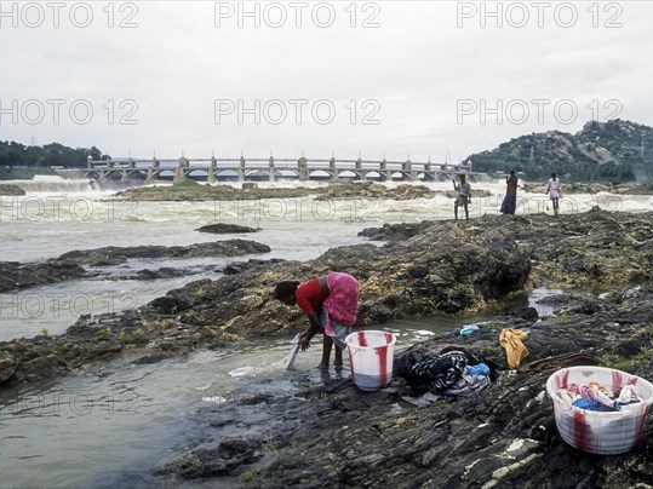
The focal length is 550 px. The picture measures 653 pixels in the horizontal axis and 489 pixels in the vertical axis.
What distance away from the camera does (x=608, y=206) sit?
35.9 meters

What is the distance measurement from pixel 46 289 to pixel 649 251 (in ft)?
44.5

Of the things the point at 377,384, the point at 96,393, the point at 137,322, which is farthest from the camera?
the point at 137,322

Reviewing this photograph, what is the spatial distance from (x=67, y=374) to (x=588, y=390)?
19.4 feet

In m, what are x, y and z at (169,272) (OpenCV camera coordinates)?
(-3.87, 0.70, 13.51)

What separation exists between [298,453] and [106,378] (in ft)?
11.2

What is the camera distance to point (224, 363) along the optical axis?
6.95 meters

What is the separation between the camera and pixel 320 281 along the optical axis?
5.99m

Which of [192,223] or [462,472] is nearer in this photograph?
[462,472]

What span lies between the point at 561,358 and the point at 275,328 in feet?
16.1

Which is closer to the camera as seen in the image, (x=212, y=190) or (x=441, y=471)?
(x=441, y=471)

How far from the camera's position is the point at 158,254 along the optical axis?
55.9 ft

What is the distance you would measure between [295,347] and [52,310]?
239 inches

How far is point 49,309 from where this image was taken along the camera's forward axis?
33.6ft

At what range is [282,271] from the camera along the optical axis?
9.75m

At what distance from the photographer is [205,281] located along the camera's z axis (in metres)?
10.1

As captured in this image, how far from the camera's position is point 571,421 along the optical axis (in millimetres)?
2848

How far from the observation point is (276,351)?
737 cm

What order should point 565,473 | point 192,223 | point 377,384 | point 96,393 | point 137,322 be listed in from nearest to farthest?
1. point 565,473
2. point 377,384
3. point 96,393
4. point 137,322
5. point 192,223

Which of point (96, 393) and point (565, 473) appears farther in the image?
point (96, 393)

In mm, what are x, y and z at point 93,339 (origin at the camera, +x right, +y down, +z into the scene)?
(-3175, 1299, 7524)

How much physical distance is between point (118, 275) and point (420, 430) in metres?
11.3

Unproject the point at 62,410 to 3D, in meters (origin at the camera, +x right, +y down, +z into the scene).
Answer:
(-2.71, 1.71, 5.66)
